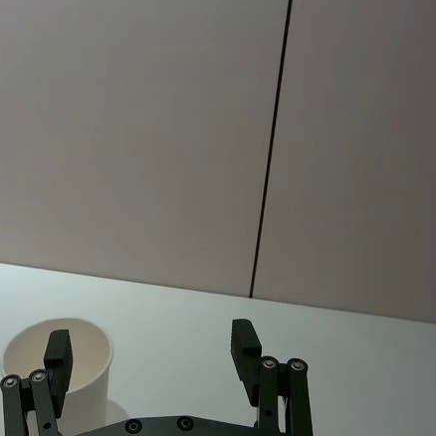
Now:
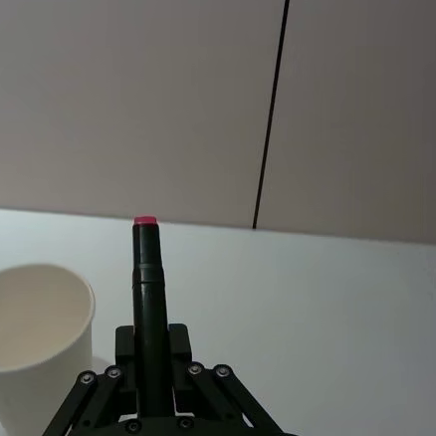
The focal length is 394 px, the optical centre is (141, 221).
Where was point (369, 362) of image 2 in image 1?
out of view
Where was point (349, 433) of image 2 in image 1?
out of view
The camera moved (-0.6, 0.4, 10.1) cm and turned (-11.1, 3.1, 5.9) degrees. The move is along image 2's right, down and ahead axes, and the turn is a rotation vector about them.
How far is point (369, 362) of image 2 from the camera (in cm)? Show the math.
In image 1: out of view, so can't triangulate
Estimated depth ≈ 31.8 cm
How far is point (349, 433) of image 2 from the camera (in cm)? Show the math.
In image 1: out of view, so can't triangulate
Estimated depth ≈ 28.2 cm
